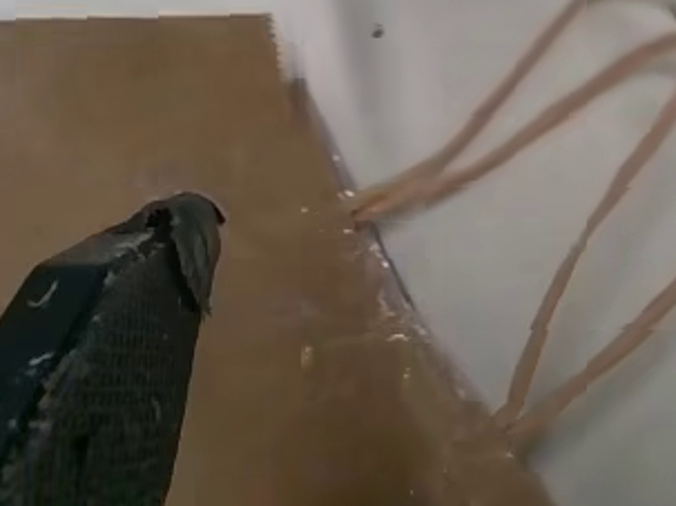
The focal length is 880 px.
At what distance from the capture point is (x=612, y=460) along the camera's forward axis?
153 mm

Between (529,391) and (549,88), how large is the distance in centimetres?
7.1

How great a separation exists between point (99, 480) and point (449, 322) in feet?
0.377

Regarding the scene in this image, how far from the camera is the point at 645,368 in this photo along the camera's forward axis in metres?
0.156

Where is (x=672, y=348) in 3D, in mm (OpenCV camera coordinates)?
(60, 17, 155)

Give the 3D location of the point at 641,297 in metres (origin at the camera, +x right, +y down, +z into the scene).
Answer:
(0.057, 0.009, 0.161)

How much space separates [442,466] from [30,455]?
4.39 inches

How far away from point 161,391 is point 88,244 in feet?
0.052

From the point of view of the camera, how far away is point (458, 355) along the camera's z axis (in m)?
0.177

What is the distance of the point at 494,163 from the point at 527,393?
0.178ft

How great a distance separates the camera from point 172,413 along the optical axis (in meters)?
0.092

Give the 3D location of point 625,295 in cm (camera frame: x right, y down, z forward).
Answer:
(5.4, 0.8, 16.3)

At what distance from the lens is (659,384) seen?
0.503ft

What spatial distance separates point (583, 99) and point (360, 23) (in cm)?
7.6

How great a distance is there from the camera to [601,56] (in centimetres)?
19.2

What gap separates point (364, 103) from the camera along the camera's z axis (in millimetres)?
225

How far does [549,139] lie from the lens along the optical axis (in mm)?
189

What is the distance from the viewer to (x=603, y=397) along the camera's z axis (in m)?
0.158
